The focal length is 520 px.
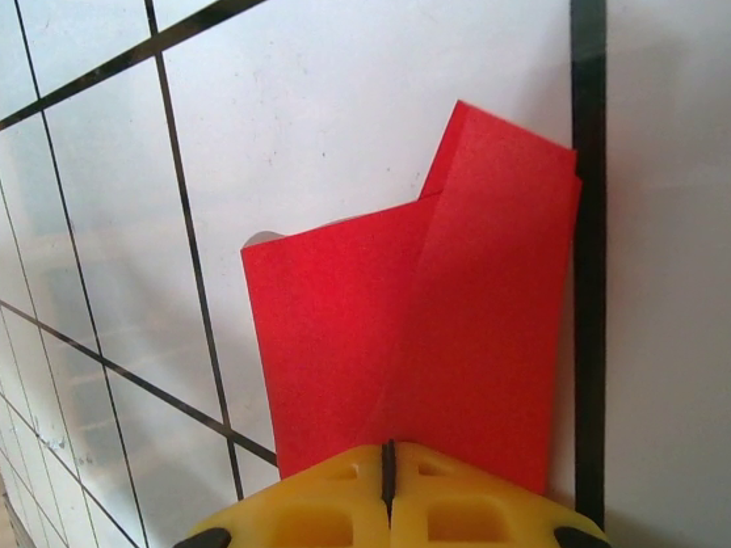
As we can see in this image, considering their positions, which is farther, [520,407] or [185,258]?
[185,258]

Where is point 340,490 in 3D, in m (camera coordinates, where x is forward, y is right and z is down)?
(0.072, -0.003, 0.031)

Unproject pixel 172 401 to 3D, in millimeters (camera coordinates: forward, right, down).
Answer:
(167, -62, 41)

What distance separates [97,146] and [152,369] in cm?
7.3

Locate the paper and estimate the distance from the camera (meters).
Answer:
(406,329), 0.078 meters

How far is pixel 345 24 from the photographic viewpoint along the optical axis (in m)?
0.079

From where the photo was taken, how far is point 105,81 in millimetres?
146

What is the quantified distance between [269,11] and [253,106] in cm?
1.7

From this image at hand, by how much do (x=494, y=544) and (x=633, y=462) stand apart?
0.065ft

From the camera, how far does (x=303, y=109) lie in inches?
3.54

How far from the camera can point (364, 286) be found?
0.085 meters

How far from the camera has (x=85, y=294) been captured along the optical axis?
207mm

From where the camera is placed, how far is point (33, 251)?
0.253 meters

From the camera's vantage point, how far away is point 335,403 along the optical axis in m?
0.096

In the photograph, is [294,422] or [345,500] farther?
[294,422]

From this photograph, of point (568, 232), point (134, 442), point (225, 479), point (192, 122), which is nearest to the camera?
point (568, 232)

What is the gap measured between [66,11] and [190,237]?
0.084m

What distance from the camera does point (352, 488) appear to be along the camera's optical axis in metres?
0.073
